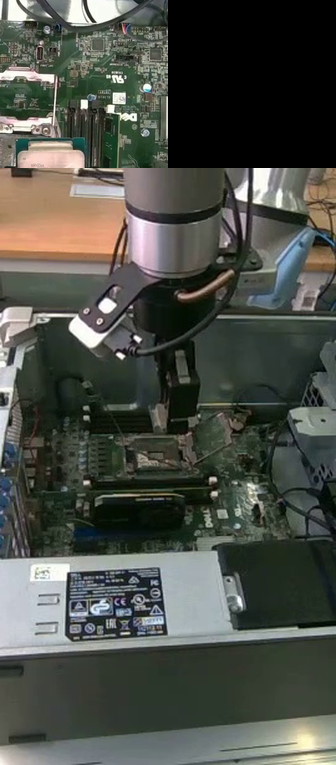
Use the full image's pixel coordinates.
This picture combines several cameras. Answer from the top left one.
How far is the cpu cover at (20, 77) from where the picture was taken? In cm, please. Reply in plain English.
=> Measured from the camera, the cpu cover at (20, 77) is 23.5 cm away.
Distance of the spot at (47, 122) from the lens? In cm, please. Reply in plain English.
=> The spot at (47, 122) sits 23.2 cm from the camera.
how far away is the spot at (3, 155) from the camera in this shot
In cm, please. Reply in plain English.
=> Seen from the camera, the spot at (3, 155) lies at a depth of 22.9 cm.
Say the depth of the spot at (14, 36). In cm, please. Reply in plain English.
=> In camera coordinates, the spot at (14, 36) has a depth of 24.1 cm.
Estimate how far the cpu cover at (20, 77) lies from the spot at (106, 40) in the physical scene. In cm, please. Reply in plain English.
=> The actual distance between the spot at (106, 40) and the cpu cover at (20, 77) is close to 9.4 cm.
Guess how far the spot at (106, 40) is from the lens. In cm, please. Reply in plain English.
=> From where the picture was taken, the spot at (106, 40) is about 25.7 cm away.
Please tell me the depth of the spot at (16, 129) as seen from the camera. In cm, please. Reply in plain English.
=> In camera coordinates, the spot at (16, 129) has a depth of 23.0 cm.
